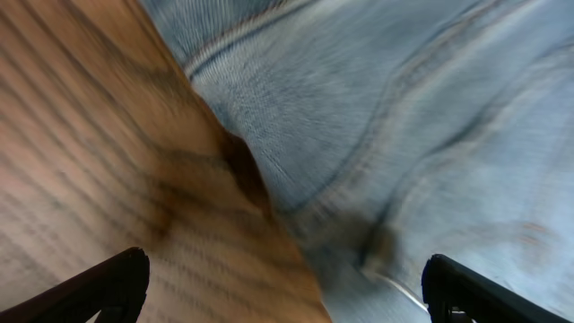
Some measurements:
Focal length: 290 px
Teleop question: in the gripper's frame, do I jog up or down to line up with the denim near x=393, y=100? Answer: up
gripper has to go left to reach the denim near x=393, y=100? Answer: no
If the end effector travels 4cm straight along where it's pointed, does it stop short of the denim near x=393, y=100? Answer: yes
